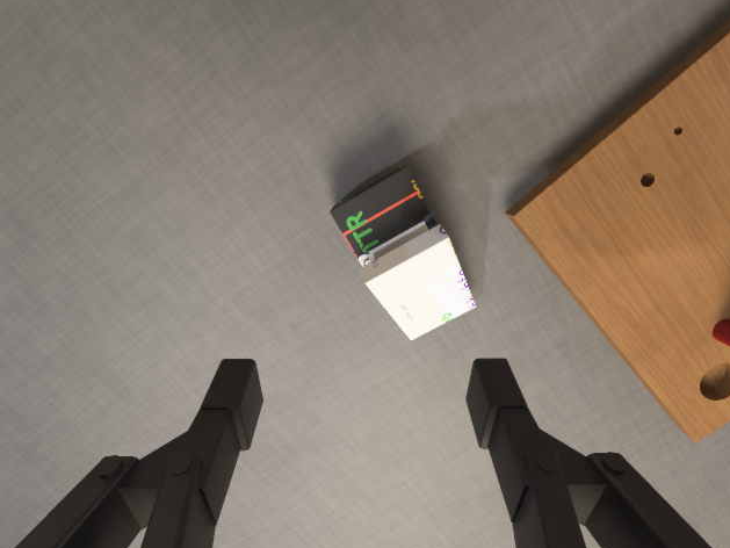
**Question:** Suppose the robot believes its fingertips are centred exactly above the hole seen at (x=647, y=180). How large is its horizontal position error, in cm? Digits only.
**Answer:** 17

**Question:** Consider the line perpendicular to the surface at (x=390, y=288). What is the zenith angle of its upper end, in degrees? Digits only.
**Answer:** 35

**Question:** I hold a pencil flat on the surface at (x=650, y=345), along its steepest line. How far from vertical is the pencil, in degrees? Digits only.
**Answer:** 90

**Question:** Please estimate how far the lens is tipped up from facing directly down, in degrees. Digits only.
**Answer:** 16

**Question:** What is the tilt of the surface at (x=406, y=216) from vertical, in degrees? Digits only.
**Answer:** 90

